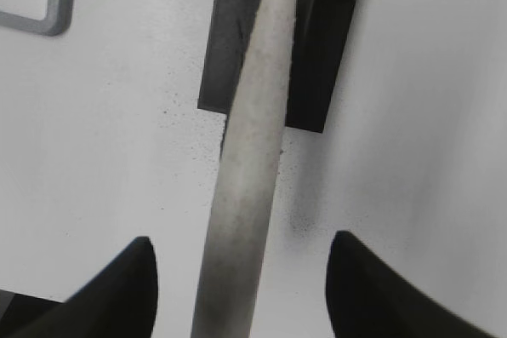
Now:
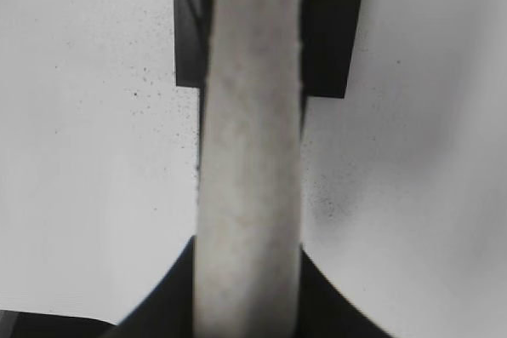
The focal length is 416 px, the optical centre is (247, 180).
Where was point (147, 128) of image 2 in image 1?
[169, 140]
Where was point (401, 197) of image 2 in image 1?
[362, 221]
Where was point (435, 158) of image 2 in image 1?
[389, 190]
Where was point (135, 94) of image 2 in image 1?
[165, 112]
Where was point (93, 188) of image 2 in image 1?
[115, 185]
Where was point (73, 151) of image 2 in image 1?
[106, 152]
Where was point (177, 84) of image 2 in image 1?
[198, 108]
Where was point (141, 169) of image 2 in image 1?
[158, 173]
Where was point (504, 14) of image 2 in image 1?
[442, 86]
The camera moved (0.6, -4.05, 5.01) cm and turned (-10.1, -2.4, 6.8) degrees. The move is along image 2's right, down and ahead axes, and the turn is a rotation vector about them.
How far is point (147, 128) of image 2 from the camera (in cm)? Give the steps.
In image 1: (169, 140)
Lens distortion: small
With the camera's turn undone = (169, 140) rotated by (10.1, 2.4, -6.8) degrees = (176, 74)
Disparity in y = 74 - 128 = -54 px
Pixels from centre = 74 - 180 = -106 px
Depth = (focal length * move down - pixels from centre * move ahead) / disparity = (416 * (-4.05) - (-106) * 5.01) / (-54) = (-1684.8 - (-531.06)) / (-54) = -1153.74 / (-54) = 21.4 cm
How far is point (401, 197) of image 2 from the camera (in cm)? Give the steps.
In image 1: (362, 221)
Lens distortion: small
With the camera's turn undone = (362, 221) rotated by (10.1, 2.4, -6.8) degrees = (381, 133)
Disparity in y = 133 - 197 = -64 px
Pixels from centre = 133 - 180 = -47 px
Depth = (focal length * move down - pixels from centre * move ahead) / disparity = (416 * (-4.05) - (-47) * 5.01) / (-64) = (-1684.8 - (-235.47)) / (-64) = -1449.33 / (-64) = 22.6 cm
